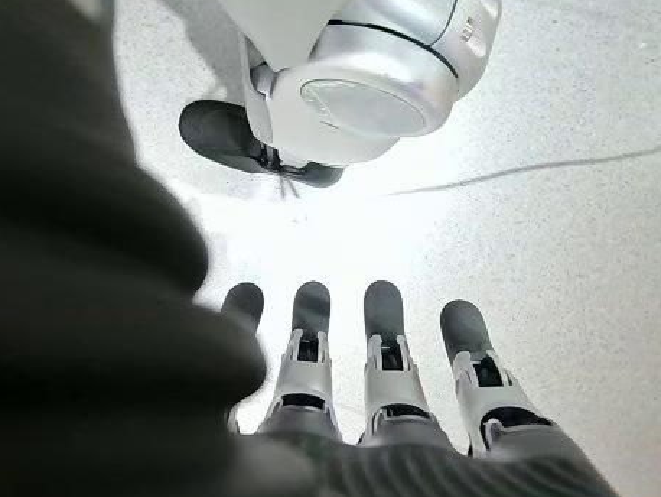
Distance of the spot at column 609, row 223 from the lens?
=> About 56.1 centimeters.
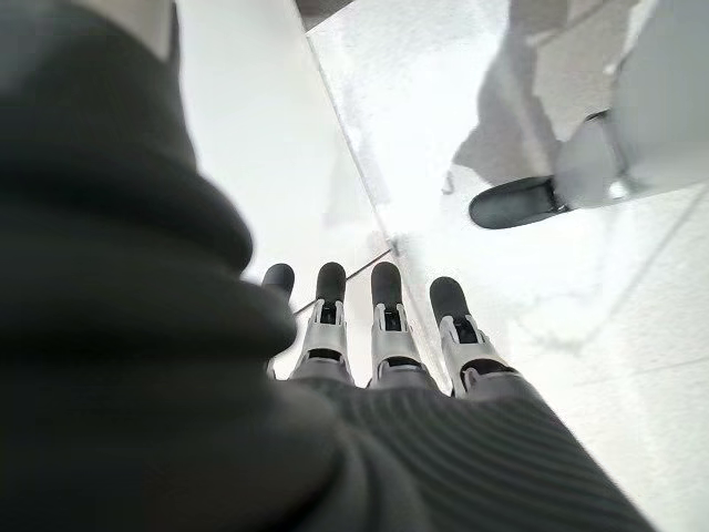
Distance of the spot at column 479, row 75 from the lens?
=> About 48.7 centimeters.
